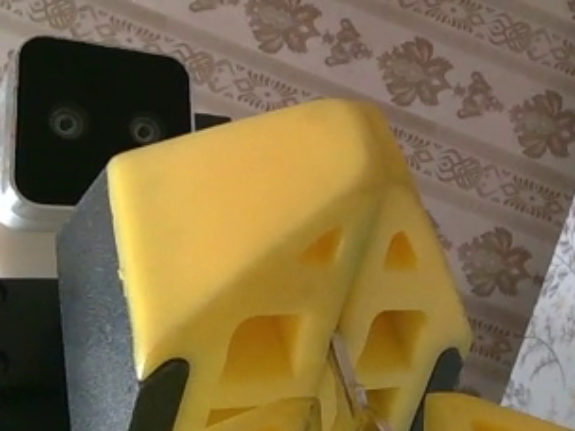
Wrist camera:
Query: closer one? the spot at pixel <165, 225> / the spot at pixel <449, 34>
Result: The spot at pixel <165, 225>
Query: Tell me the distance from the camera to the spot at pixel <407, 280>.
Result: 3.8 inches
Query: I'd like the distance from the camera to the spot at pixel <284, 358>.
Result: 3.9 inches
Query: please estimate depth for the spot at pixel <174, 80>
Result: 7.5 inches
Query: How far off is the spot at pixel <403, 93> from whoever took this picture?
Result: 27.1 inches
